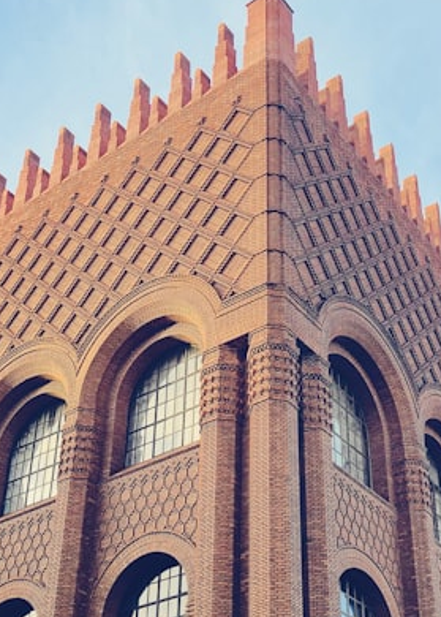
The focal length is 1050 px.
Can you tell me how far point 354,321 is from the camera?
55.6 feet

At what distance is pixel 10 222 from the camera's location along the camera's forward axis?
68.2 ft

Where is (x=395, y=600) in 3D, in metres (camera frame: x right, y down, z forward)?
(2.57, 4.28, 15.30)

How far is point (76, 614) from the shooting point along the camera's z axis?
1452 centimetres

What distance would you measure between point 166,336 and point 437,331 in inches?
241

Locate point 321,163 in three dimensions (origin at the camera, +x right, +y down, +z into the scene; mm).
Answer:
(1693, -2416, 17720)

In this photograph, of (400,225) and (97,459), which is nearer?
(97,459)

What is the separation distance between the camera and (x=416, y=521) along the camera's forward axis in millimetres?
16160

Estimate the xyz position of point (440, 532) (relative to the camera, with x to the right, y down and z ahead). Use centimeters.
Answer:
(387, 394, 1843)

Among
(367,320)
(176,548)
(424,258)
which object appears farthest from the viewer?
(424,258)

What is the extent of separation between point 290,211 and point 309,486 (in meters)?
4.32

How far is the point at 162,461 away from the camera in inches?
593

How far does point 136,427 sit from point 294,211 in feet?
13.7

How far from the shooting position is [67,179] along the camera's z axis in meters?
20.2

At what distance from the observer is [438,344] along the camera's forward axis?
20020 mm

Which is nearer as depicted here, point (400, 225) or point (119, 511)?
point (119, 511)

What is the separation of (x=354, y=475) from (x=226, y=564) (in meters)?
4.08

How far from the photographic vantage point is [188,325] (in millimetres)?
16254

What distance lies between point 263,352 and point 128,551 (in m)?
3.38

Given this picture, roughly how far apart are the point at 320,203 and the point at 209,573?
267 inches

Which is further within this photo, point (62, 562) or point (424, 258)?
point (424, 258)

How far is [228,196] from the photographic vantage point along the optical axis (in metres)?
16.4

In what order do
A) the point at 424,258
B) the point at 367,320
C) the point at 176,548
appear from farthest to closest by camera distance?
the point at 424,258 → the point at 367,320 → the point at 176,548
